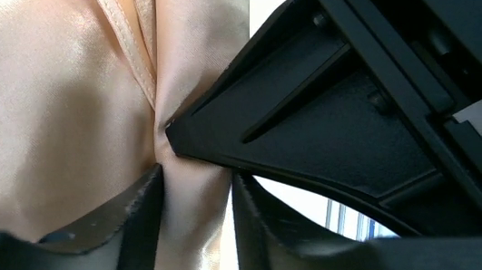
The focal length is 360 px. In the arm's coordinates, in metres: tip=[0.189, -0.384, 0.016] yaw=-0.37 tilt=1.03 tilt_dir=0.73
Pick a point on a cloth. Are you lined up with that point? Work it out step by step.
Cloth: pixel (63, 28)
Spot straight below the gripper: (192, 170)
Gap right in the image: about -0.051 m
Gap up in the image: about 0.053 m
Image right, in the arm's axes = (cos(yaw), sin(yaw)) = (cos(-0.37), sin(-0.37)) = (0.932, -0.362)
Image up, in the arm's axes = (-sin(yaw), cos(yaw)) = (0.362, 0.932)
Move = gap right * image right + gap up * image up = -0.051 * (0.932, -0.362) + 0.053 * (0.362, 0.932) = (-0.028, 0.068) m
Goal = tip + move = (0.189, -0.384) + (-0.028, 0.068) = (0.161, -0.316) m
Distance to move = sqrt((-0.028)^2 + 0.068^2) = 0.074 m
Lined up (within 0.02 m)? 0.074 >= 0.02, so no
